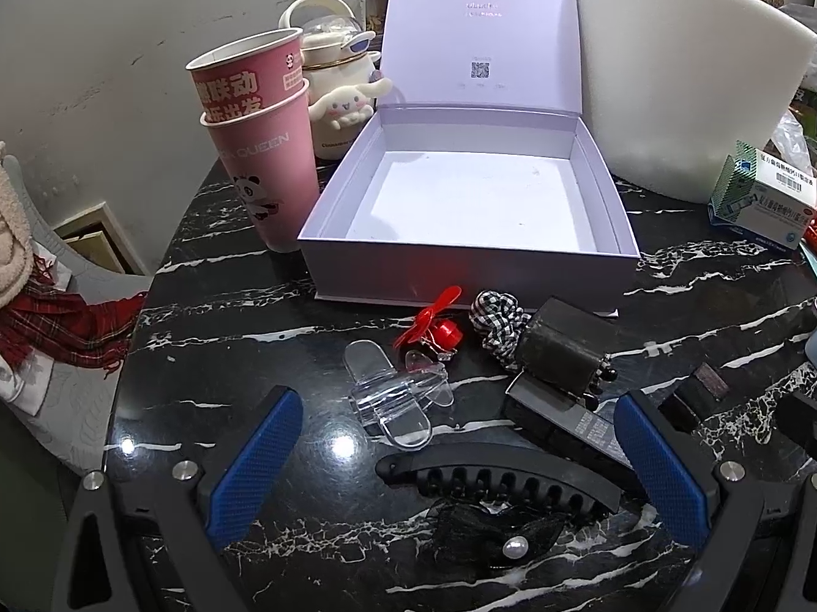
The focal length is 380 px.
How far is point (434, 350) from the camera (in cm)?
22.5
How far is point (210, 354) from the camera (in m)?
0.23
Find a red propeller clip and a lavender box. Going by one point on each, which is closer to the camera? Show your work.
Red propeller clip: pixel (440, 335), depth ≈ 22.4 cm
Lavender box: pixel (478, 180), depth ≈ 36.6 cm
Depths: 22.4 < 36.6
Closer: red propeller clip
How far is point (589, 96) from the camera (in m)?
0.37
